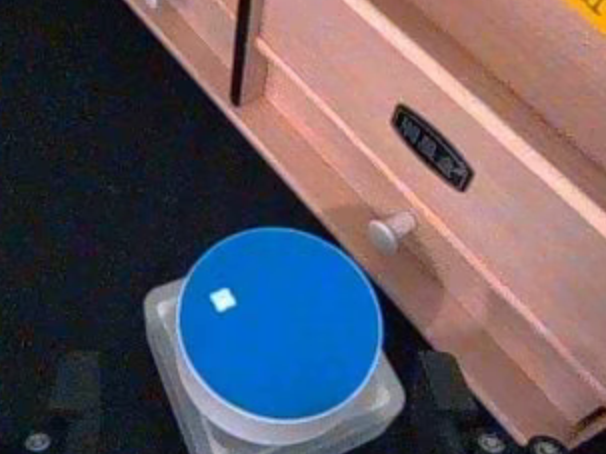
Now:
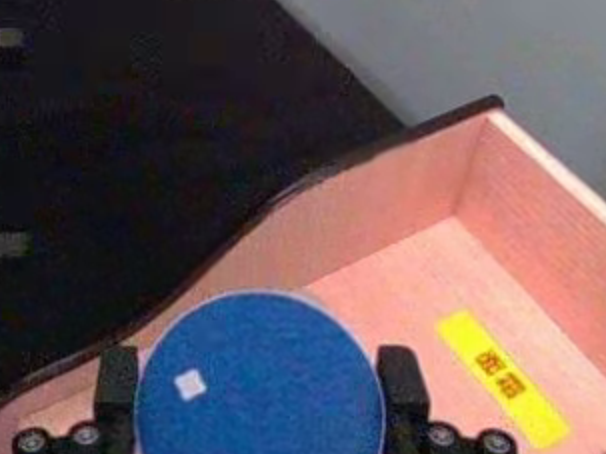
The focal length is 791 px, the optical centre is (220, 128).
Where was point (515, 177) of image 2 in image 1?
out of view
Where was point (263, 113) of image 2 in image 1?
out of view
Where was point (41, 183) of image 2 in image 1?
out of view
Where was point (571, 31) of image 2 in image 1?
out of view
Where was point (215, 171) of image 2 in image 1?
out of view
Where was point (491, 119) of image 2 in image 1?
out of view
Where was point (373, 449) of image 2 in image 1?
on the gripper
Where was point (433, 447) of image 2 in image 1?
on the gripper
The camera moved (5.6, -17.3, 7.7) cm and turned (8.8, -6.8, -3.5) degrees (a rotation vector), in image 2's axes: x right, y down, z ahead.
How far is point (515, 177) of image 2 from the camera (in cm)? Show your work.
Same point in image 1: out of view, so can't triangulate
Depth ≈ 25.8 cm
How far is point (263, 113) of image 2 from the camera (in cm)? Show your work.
Same point in image 1: out of view, so can't triangulate
Depth ≈ 46.2 cm
